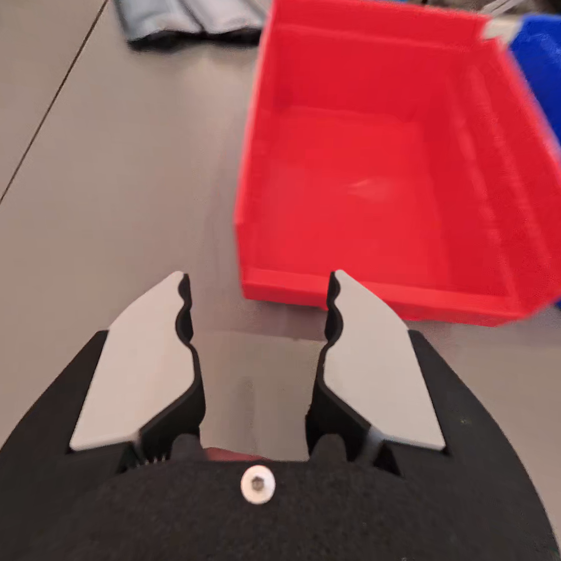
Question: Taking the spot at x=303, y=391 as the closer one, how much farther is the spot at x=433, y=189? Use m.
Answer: That's about 0.111 meters.

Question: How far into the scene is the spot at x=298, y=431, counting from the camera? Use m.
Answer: 0.200 meters or so.

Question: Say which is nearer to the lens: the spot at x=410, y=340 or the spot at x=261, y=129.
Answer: The spot at x=410, y=340, I think.

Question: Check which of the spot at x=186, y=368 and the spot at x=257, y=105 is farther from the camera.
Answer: The spot at x=257, y=105, it's more distant.

